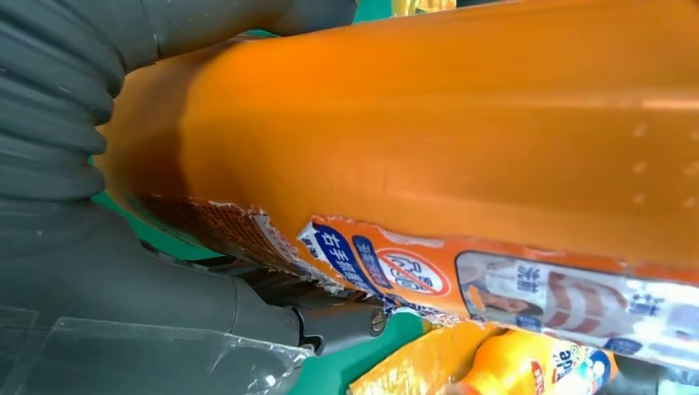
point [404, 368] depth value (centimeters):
37
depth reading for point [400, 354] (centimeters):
36
